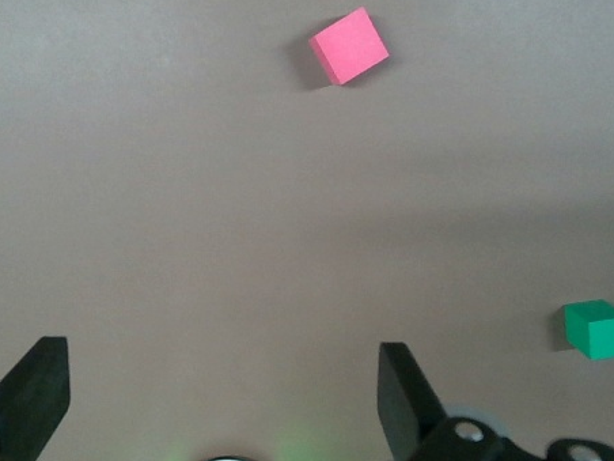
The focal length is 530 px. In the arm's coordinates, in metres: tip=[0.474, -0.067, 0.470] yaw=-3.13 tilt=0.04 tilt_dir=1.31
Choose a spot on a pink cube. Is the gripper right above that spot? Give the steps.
Pink cube: at (348, 48)
Spot straight below the gripper: (253, 173)
Gap right in the image: about 0.105 m
Gap up in the image: about 0.139 m
Image right, in the arm's axes = (cos(yaw), sin(yaw)) = (cos(-3.13), sin(-3.13)) = (-1.000, -0.012)
Image up, in the arm's axes = (-sin(yaw), cos(yaw)) = (0.012, -1.000)
Move = gap right * image right + gap up * image up = 0.105 * (-1.000, -0.012) + 0.139 * (0.012, -1.000) = (-0.103, -0.140) m
Target = tip + move = (0.474, -0.067) + (-0.103, -0.140) = (0.371, -0.207) m
Length of the move = sqrt((-0.103)^2 + (-0.140)^2) = 0.174 m
Lined up (within 0.02 m)? 0.174 >= 0.02, so no
